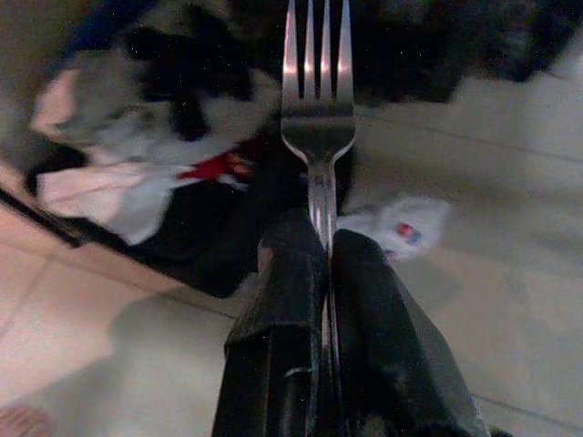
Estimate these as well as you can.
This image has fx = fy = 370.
> How much farther into the scene does the silver fork at 317,100 lie than the spot at 332,217? Roughly is fine.
2 cm
> How much farther into the scene does the spot at 149,175 lie than the spot at 303,233?
A. 50 cm B. 28 cm
A.
> How much farther into the scene does the spot at 111,275 lie than the spot at 350,238?
A. 220 cm B. 123 cm C. 394 cm D. 69 cm
D.
> How much farther into the scene does the spot at 552,49 lie than the spot at 56,195?
A. 32 cm B. 20 cm
A.
> Taking depth into account, what's the distance between the silver fork at 317,100 and the spot at 303,233?
A. 5 cm B. 3 cm
A.
